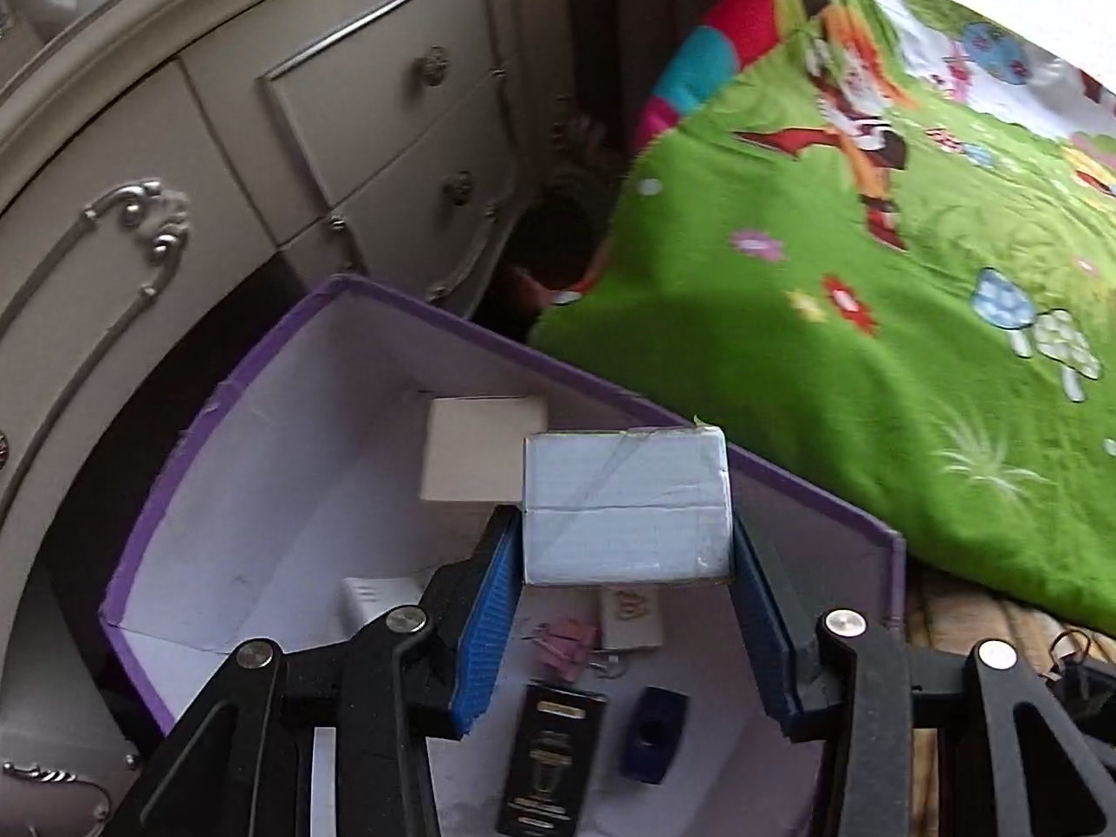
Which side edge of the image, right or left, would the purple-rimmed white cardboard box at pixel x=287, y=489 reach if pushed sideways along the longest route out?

right

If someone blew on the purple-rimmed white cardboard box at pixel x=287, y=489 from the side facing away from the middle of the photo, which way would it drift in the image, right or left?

right

